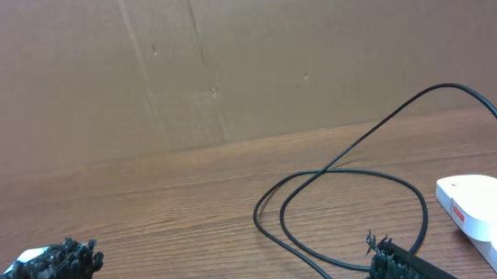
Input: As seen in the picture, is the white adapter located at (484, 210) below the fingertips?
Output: No.
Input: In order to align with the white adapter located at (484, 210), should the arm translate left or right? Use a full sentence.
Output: To line up with the white adapter located at (484, 210), the gripper must shift right.
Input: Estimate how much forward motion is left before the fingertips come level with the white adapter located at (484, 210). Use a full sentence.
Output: Depth-wise, along the approach, the white adapter located at (484, 210) lies in front of the fingers by 0.146 m.
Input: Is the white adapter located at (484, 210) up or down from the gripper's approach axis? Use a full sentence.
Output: In gripper coordinates, the vertical direction toward the white adapter located at (484, 210) is down.
